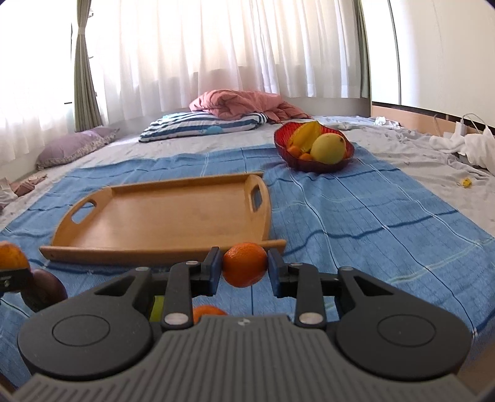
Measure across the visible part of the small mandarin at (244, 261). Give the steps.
Physical size ≈ 2.7 cm
Edges: (244, 242), (244, 287)
Size in the image = 287 - 242 = 45 px
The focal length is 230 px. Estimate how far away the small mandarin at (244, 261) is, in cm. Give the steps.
Distance = focal length · physical size / size in the image = 230 · 2.7 / 45 = 13.8 cm
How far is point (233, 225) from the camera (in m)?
0.335
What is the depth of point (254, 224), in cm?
31.3
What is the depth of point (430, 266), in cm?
19.8
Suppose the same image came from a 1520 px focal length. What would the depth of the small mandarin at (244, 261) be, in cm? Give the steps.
Distance = focal length · physical size / size in the image = 1520 · 2.7 / 45 = 91.2 cm
